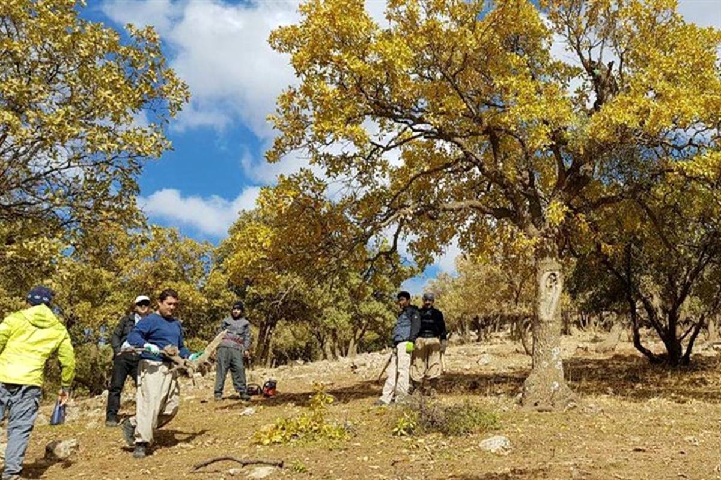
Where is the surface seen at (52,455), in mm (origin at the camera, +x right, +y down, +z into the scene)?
(-4242, 2972, 7957)

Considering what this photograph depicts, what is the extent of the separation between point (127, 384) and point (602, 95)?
70.1 feet

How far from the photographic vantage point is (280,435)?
8.12 metres

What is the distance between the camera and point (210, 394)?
15375 millimetres

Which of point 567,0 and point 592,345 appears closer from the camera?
point 567,0

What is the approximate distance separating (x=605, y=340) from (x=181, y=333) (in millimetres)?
23371

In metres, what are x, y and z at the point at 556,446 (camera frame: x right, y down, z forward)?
(2.58, 2.71, 7.61)

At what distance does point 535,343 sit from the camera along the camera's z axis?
36.6 feet

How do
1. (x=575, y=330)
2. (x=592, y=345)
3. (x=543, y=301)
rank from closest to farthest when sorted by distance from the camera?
(x=543, y=301) < (x=592, y=345) < (x=575, y=330)

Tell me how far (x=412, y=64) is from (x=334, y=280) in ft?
15.9

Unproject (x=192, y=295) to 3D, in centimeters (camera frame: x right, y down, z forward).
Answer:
(-879, 289, 3022)

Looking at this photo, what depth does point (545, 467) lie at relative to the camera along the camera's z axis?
6348mm

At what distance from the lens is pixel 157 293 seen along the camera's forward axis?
29109 mm

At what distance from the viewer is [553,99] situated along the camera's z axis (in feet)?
34.6

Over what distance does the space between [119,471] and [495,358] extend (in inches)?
704

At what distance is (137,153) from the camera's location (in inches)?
430

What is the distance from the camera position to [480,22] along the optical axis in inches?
459

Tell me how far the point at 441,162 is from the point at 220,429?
793cm

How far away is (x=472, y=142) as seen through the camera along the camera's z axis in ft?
46.9

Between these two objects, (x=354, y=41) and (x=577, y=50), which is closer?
(x=354, y=41)

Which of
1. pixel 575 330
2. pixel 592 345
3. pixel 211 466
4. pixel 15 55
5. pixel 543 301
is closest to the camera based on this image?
pixel 211 466

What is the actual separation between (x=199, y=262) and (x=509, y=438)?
95.1 feet

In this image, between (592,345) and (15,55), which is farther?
(592,345)
